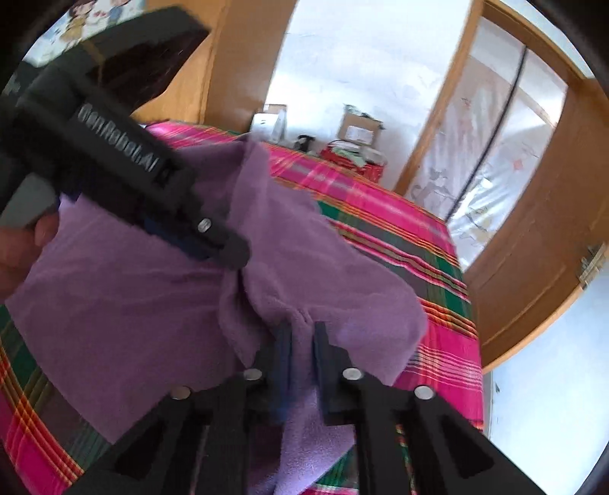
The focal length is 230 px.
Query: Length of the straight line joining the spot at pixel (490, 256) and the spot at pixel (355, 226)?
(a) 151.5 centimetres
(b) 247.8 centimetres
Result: a
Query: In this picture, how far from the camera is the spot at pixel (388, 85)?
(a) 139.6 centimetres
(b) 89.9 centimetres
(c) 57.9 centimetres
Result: b
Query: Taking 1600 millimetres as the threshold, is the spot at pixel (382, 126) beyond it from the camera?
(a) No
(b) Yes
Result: a
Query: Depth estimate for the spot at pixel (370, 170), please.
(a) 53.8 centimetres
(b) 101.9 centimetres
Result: b
